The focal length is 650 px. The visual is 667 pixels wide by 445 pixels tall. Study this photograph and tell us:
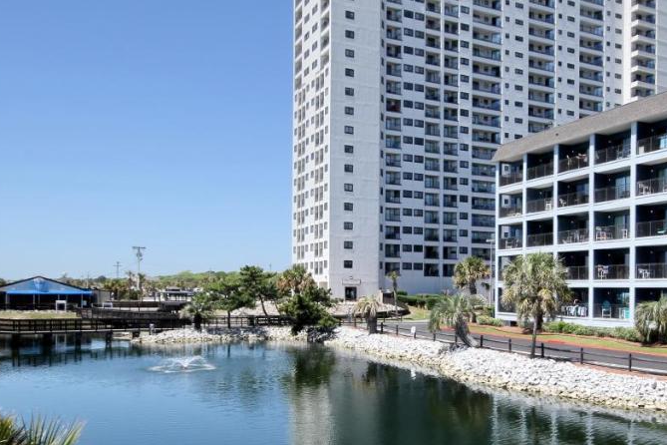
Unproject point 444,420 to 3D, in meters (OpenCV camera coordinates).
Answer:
(5.13, 9.16, 28.79)

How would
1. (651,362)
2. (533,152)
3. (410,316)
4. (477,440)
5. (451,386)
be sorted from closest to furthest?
(477,440)
(651,362)
(451,386)
(533,152)
(410,316)

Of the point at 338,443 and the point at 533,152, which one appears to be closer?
the point at 338,443

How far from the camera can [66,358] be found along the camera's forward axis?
175ft

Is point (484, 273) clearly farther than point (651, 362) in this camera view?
Yes

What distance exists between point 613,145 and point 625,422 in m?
28.7

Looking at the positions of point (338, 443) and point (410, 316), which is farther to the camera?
point (410, 316)

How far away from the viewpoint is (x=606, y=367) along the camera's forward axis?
33.7 metres

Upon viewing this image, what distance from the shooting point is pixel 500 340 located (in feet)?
143

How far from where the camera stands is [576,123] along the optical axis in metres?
52.7

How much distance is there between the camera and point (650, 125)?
1822 inches

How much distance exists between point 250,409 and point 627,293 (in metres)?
29.9

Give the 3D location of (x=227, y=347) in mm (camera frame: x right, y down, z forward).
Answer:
(-9639, 11787, 60640)

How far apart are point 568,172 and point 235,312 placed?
43.2m

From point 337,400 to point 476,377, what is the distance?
33.5 ft

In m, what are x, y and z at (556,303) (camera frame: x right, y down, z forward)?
(13.94, 5.08, 38.77)

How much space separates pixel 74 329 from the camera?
220 ft

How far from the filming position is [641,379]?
30370 millimetres

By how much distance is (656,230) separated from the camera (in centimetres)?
4385

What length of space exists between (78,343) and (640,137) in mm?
52125

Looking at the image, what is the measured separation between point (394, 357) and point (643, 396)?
2375 centimetres

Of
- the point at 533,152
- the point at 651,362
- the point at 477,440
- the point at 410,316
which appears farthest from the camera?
the point at 410,316

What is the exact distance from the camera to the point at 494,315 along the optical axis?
60.6 meters
